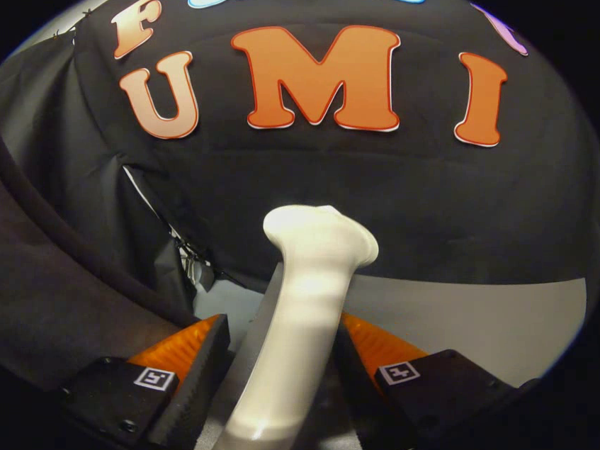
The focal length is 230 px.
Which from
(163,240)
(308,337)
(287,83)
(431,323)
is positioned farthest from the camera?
(163,240)

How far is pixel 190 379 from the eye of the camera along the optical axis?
0.07m

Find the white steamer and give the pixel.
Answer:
(298,322)

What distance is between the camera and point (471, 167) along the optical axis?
544 millimetres

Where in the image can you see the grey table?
[489, 322]

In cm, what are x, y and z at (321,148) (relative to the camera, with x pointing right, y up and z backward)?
(6.2, 24.2, -61.0)

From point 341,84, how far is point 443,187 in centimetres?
44.9

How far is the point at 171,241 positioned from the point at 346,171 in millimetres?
983

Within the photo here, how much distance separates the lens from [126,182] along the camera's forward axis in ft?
2.72

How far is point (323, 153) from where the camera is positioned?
2.035 ft

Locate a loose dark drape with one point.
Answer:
(50, 174)

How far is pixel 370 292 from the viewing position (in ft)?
0.62

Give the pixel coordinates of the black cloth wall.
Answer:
(383, 195)

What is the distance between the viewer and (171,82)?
51.4 centimetres

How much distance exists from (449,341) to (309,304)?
134mm

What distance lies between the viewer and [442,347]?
13.7 centimetres

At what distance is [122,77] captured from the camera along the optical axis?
1.584 feet

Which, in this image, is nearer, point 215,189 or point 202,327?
point 202,327

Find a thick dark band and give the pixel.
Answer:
(29,202)

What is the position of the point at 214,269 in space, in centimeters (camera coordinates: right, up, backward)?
(-49.0, -30.0, -126.2)

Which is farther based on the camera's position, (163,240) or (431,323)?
(163,240)

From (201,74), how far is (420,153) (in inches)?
26.54
